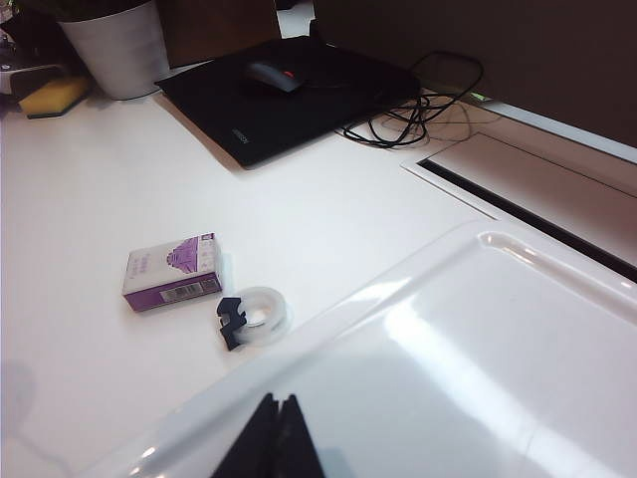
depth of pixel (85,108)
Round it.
Its depth is about 31 in.

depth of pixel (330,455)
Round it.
Its depth is about 10 in.

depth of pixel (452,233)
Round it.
Its depth is about 15 in.

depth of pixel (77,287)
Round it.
Its depth is about 16 in.

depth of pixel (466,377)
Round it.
Its depth is about 11 in.

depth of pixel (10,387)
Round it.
Its depth is about 13 in.

